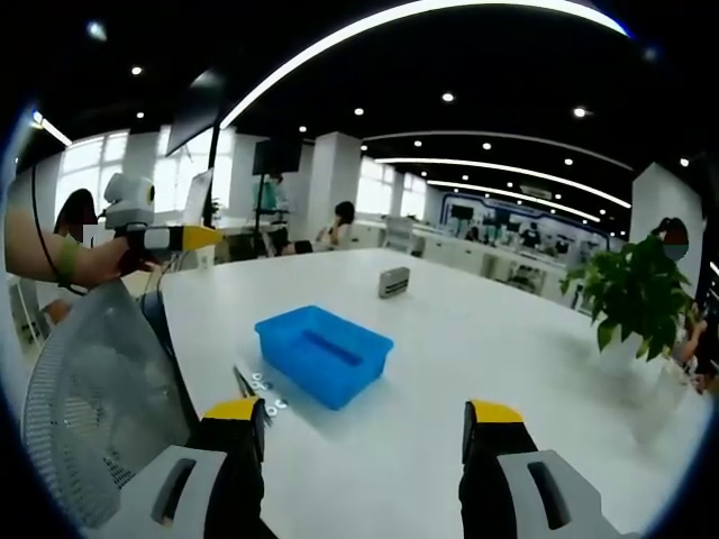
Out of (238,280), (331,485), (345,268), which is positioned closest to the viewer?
(331,485)

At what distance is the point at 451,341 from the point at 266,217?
237.0cm

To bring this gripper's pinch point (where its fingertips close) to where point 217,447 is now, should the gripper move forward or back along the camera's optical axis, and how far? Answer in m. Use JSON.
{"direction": "back", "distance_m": 0.046}

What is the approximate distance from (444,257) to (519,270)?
2104mm

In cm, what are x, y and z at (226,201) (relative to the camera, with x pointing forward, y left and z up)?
(359.6, 246.7, 155.9)

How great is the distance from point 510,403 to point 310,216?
4512mm

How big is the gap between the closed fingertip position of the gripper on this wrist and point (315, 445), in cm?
13.3

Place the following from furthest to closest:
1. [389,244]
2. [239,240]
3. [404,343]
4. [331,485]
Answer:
[389,244] → [239,240] → [404,343] → [331,485]

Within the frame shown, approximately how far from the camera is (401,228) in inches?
122.83

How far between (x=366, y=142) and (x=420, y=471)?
5416mm

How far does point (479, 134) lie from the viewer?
2.851 meters

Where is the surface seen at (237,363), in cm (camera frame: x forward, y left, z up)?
(29.8, 18.1, -11.0)

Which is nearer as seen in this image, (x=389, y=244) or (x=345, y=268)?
(x=345, y=268)

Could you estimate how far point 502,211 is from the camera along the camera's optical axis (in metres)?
4.734

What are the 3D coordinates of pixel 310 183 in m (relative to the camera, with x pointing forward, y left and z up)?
(4.215, 1.003, 2.014)

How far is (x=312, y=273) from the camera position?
0.756 m

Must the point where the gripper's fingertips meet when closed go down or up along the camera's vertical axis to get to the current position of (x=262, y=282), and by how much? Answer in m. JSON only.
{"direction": "up", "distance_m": 0.076}

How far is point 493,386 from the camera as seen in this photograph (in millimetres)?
306

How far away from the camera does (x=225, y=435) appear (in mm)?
92

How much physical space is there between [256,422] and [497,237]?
591.4cm

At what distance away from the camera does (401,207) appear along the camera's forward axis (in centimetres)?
548.5

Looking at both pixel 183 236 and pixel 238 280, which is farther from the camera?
pixel 238 280

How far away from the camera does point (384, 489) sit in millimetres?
157

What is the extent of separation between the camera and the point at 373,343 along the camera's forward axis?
1.079ft

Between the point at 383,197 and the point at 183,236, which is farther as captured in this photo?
the point at 383,197

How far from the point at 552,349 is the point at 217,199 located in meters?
3.652

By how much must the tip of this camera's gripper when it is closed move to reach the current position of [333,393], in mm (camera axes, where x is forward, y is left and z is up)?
(113, 36, -54)
